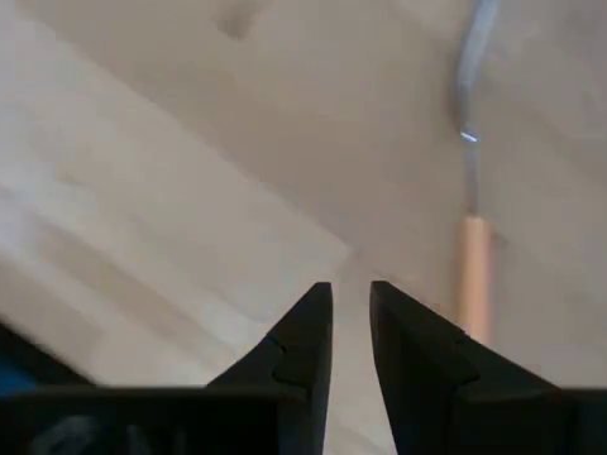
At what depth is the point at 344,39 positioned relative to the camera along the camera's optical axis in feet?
0.558

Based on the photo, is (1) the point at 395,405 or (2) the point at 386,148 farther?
(2) the point at 386,148

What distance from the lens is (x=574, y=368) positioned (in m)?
0.199

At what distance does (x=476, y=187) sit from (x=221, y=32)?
132 mm

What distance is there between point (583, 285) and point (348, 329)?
115 mm

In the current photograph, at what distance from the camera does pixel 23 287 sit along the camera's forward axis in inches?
10.25

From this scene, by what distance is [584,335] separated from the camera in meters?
0.192

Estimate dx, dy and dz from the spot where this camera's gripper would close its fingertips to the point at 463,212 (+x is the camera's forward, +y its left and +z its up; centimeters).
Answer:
(7.6, -5.9, 2.5)

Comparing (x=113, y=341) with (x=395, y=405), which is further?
(x=113, y=341)

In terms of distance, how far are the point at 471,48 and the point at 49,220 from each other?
0.236m

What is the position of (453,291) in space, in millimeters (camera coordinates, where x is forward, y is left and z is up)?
(199, -74, -32)

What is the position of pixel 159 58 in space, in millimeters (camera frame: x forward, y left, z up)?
(190, 66, 78)

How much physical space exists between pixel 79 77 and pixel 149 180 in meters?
0.059

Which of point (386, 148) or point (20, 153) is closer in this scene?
point (386, 148)

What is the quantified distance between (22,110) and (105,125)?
4.9 centimetres

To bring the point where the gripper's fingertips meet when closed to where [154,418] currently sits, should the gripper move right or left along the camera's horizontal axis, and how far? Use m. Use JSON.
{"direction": "left", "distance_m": 0.026}

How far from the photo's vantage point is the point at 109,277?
0.795 feet

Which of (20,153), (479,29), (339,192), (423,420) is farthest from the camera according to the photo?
(20,153)

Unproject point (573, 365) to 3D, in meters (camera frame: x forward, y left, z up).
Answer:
(0.199, -0.136, -0.070)

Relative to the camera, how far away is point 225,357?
0.801 feet

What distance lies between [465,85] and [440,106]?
13 mm

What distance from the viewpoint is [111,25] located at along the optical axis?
0.190 m

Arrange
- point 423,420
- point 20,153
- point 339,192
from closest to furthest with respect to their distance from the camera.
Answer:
point 423,420 < point 339,192 < point 20,153

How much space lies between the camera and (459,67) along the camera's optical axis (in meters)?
0.164

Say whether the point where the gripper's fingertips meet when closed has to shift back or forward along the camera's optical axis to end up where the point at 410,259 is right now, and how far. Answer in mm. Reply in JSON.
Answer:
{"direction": "forward", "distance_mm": 89}

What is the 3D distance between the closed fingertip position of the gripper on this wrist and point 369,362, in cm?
13.0

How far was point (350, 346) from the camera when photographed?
0.223 metres
